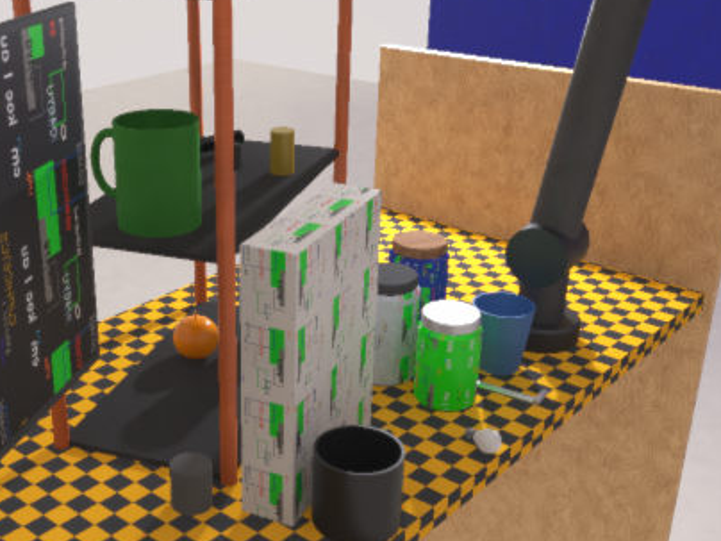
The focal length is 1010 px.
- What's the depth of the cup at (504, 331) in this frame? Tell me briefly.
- Depth: 1.30 metres.
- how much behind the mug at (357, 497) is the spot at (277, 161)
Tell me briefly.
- Something like 0.25 metres.
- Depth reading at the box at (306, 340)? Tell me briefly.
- 0.96 metres.
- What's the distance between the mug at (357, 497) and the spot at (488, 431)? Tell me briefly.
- My estimate is 0.24 metres.
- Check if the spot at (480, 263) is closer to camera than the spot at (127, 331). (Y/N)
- N
